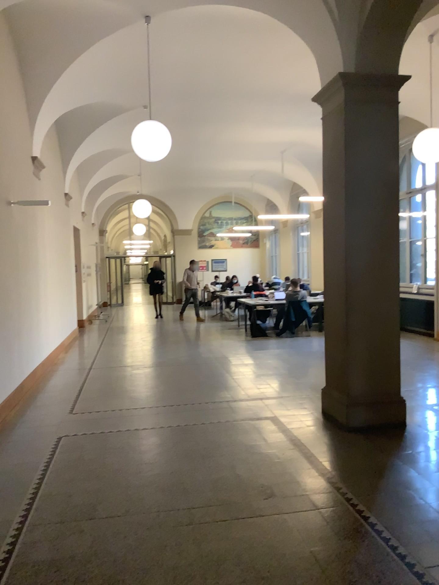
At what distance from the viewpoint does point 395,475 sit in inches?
138

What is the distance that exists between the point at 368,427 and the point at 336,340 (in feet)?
2.86

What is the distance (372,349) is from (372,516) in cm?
187

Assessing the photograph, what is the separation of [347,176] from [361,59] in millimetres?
1055

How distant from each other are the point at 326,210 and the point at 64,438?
131 inches

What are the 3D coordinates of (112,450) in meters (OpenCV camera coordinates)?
(-0.90, 1.39, 4.11)

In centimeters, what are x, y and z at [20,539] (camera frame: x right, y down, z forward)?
(-115, 147, 281)

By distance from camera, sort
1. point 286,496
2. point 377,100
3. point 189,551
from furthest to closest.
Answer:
point 377,100, point 286,496, point 189,551

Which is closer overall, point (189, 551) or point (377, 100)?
point (189, 551)

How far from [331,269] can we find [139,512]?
2887mm

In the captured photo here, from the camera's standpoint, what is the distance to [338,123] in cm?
462

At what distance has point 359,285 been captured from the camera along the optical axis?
180 inches

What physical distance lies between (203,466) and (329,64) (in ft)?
12.8

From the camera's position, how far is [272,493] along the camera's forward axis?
3.27m

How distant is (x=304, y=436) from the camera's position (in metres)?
4.35

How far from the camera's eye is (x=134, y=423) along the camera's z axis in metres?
4.81

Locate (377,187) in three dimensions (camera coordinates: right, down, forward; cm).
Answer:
(146, -91, 447)

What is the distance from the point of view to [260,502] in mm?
3150

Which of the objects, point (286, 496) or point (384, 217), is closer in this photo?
point (286, 496)

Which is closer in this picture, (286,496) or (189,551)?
(189,551)

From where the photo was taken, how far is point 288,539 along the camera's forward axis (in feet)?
8.96

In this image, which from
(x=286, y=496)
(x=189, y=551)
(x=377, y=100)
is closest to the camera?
(x=189, y=551)

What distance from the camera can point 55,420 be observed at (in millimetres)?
4930
